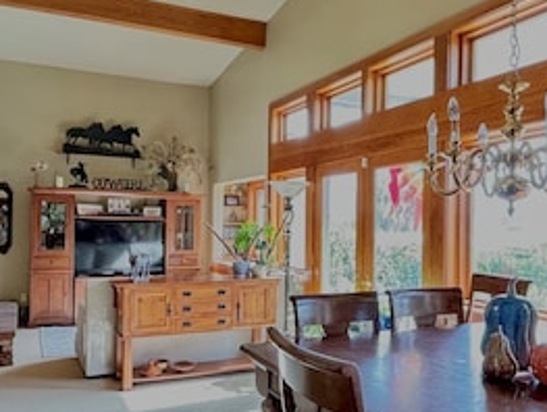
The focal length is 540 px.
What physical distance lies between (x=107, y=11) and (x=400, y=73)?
3595mm

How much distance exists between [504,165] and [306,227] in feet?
14.1

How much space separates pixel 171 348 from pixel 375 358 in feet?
10.9

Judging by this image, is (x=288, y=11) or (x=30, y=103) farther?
(x=30, y=103)

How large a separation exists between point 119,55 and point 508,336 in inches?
309

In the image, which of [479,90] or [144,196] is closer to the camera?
[479,90]

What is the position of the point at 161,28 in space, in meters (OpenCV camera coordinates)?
(-1.36, -2.16, 6.77)

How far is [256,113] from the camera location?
7640 millimetres

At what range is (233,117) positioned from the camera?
853 cm

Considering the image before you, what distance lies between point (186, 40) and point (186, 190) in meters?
2.48

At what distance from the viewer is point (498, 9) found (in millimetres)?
3863

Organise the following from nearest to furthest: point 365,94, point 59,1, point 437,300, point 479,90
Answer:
point 437,300, point 479,90, point 365,94, point 59,1

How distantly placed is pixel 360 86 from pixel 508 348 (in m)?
3.98

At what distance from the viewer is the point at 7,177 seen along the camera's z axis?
336 inches

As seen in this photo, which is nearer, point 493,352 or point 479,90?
point 493,352

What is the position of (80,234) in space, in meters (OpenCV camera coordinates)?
(-3.03, 0.46, 8.61)

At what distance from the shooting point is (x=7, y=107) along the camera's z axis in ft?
28.2

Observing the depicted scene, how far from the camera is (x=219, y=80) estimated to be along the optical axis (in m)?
9.32

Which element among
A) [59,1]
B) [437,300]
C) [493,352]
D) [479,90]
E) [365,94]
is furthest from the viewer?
[59,1]

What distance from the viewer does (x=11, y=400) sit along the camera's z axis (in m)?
4.33

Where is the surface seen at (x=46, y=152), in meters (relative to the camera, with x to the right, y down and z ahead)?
(-3.60, -0.83, 8.79)

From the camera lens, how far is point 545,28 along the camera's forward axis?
12.0 feet

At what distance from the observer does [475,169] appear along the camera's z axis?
7.58 ft
